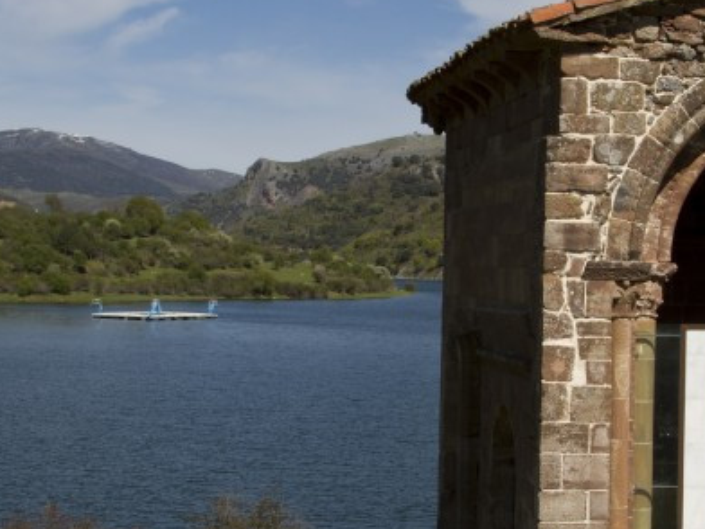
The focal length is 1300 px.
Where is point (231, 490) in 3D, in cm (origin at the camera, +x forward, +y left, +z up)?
(3207, 292, -548)

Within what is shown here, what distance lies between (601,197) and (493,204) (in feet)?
7.37

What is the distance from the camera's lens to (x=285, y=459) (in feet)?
119

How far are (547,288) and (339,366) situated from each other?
5295cm

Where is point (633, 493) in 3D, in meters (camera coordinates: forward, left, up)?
(10.17, -2.23, -1.82)

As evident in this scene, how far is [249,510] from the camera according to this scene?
26.6m

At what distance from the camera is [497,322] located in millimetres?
12065

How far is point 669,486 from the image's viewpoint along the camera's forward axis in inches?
405

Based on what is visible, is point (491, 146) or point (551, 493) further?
point (491, 146)

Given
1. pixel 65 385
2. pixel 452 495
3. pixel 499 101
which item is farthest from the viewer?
pixel 65 385

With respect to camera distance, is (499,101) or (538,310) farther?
(499,101)

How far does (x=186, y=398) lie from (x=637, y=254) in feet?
136

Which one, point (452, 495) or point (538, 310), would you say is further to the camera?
point (452, 495)

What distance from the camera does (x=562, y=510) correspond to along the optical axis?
394 inches

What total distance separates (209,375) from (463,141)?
46242 mm

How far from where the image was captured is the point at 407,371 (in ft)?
200

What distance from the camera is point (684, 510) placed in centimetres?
1023

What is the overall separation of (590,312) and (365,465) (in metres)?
26.1

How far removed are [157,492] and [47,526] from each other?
7.98m

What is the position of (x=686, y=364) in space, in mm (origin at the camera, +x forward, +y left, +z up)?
(10184, -2656, -798)

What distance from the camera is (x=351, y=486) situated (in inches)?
1284

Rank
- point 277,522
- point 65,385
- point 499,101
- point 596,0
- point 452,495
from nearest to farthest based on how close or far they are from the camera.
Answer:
1. point 596,0
2. point 499,101
3. point 452,495
4. point 277,522
5. point 65,385

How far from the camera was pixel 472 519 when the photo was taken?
1383 centimetres
